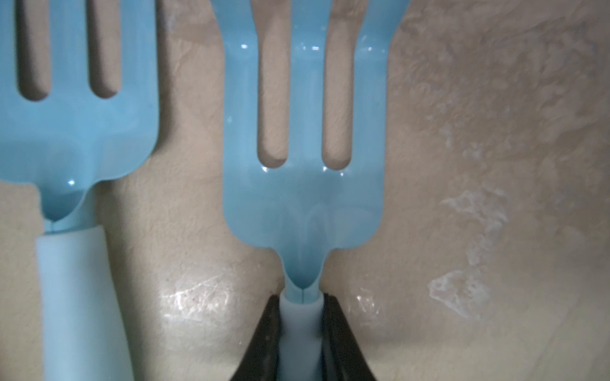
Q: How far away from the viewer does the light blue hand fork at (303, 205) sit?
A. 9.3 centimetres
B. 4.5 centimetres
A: A
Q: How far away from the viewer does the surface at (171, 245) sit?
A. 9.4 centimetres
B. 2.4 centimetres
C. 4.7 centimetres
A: A
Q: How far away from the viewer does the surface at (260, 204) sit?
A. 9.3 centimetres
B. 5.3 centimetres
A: A
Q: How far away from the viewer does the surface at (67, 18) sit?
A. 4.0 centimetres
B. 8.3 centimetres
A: B
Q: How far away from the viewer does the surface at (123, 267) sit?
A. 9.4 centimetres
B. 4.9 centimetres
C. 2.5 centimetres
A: A
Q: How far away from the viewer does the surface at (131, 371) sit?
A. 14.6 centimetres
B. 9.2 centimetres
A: B
